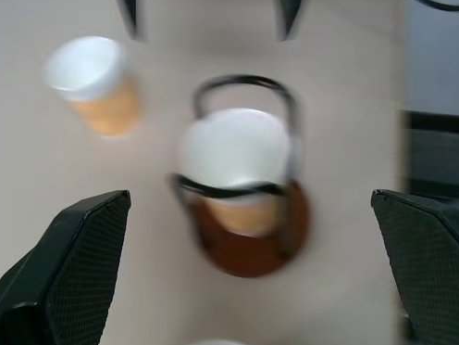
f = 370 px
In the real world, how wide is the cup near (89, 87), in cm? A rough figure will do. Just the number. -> 7
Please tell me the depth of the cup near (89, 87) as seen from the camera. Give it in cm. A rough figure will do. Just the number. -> 33
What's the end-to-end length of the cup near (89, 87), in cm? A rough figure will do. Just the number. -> 10
